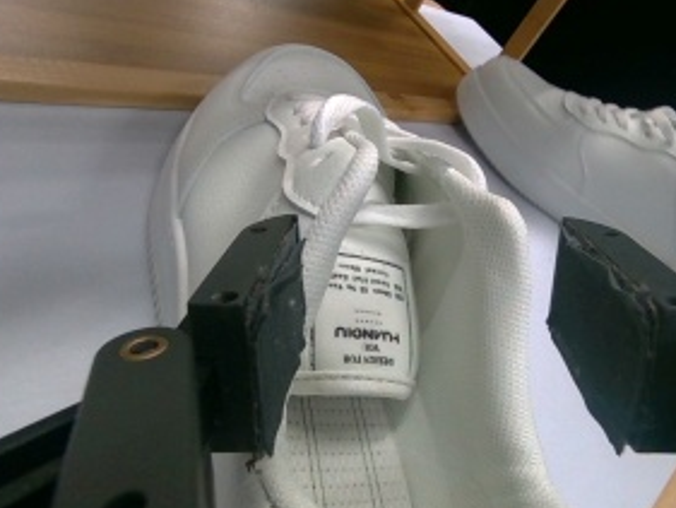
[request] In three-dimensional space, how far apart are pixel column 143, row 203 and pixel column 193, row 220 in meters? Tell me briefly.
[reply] I get 0.060 metres.
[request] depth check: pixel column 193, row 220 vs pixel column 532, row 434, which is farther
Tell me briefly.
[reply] That's pixel column 193, row 220.
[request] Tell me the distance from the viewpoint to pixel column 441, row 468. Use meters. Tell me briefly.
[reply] 0.153 metres, roughly.
